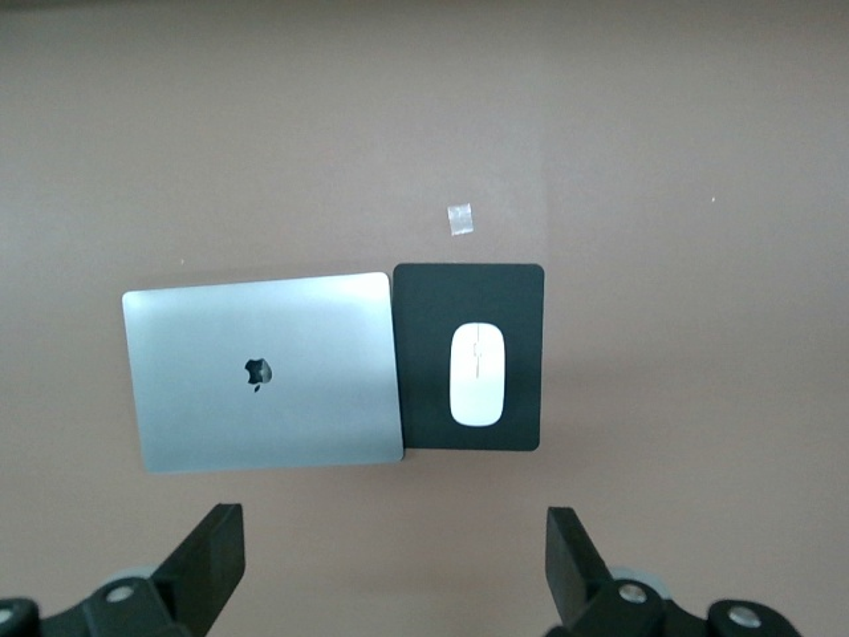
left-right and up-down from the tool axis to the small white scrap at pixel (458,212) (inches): 1.6 right, 5.8 up
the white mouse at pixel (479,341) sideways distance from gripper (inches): 2.5 right
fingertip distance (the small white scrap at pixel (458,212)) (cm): 42.7
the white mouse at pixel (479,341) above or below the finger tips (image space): above
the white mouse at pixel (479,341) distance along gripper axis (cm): 39.3
